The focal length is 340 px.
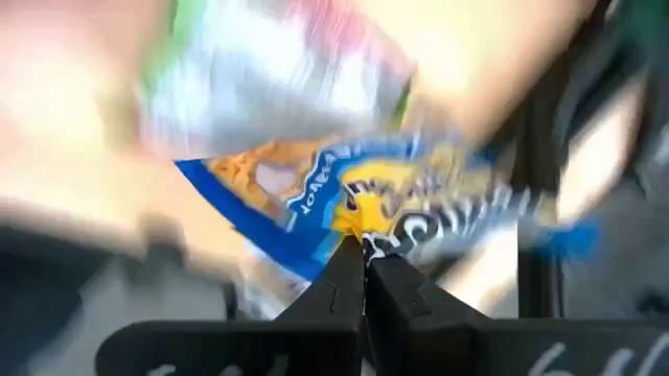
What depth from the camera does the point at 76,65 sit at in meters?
0.170

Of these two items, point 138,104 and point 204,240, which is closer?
point 138,104

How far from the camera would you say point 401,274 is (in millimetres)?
77

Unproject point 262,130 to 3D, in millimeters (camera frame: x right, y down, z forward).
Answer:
(-44, -38, 217)

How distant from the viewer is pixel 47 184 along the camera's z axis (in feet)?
0.637

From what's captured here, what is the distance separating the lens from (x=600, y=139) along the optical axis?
296 mm

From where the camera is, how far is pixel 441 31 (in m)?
0.222

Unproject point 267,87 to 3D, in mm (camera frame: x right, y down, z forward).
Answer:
(-39, -62, 204)

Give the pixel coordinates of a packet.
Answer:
(345, 198)

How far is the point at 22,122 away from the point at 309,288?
0.197m

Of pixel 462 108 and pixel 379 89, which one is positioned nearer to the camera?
pixel 379 89

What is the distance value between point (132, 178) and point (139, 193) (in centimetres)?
1.2

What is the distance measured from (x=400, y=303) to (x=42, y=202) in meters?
0.227

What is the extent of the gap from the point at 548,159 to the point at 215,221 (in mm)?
265

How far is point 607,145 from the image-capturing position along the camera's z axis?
306mm

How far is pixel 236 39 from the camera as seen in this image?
18.7 cm

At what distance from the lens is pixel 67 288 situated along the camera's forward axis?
0.231 m

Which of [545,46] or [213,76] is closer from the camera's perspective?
[213,76]
